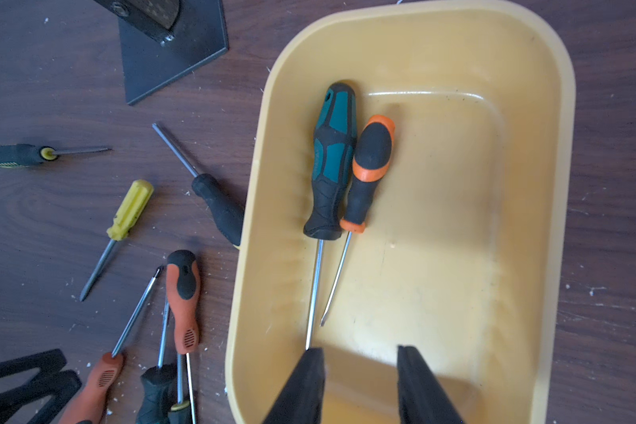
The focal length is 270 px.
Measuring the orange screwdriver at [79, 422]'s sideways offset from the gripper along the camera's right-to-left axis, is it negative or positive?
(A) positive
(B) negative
(A)

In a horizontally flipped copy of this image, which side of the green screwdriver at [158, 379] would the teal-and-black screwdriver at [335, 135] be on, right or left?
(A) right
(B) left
(B)

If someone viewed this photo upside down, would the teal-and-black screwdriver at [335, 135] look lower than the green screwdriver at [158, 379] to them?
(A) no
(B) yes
(B)

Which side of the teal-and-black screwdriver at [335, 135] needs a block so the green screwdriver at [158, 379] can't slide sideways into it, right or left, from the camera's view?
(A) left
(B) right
(A)

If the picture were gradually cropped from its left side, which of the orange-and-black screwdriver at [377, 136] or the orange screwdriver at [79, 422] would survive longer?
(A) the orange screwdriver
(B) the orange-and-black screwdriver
(B)

